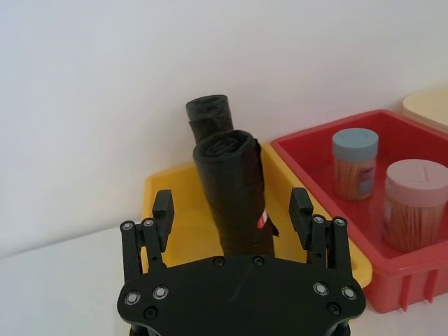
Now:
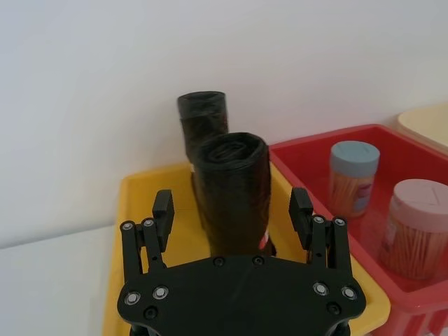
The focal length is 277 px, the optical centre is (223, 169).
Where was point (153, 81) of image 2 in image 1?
[164, 91]
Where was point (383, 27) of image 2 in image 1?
[377, 17]
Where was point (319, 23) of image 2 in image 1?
[312, 21]
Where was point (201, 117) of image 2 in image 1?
[206, 119]
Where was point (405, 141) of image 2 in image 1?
[408, 123]
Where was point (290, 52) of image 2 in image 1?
[287, 51]
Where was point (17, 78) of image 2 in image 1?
[54, 99]
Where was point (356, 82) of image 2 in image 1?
[355, 72]
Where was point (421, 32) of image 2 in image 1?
[418, 16]
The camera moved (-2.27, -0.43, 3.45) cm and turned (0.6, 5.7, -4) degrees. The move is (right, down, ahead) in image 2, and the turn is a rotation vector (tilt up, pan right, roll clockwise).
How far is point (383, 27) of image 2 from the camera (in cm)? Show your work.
Same point in image 1: (377, 17)
Lens distortion: small
Without the rotation = (377, 17) rotated by (-0.6, -5.7, 4) degrees = (351, 38)
Shift in x = 351 - 383 = -32 px
Pixels from centre = 351 - 223 = 128 px
Depth = (focal length · move right - pixels from centre · move ahead) / shift = (277 · (-2.27) - 128 · 3.45) / (-32) = (-628.79 - 441.6) / (-32) = -1070.39 / (-32) = 33.4 cm
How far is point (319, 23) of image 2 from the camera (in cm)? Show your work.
Same point in image 1: (312, 21)
Lens distortion: small
Without the rotation = (312, 21) rotated by (-0.6, -5.7, 4) degrees = (292, 34)
Shift in x = 292 - 319 = -27 px
Pixels from centre = 292 - 223 = 69 px
Depth = (focal length · move right - pixels from centre · move ahead) / shift = (277 · (-2.27) - 69 · 3.45) / (-27) = (-628.79 - 238.05) / (-27) = -866.84 / (-27) = 32.1 cm
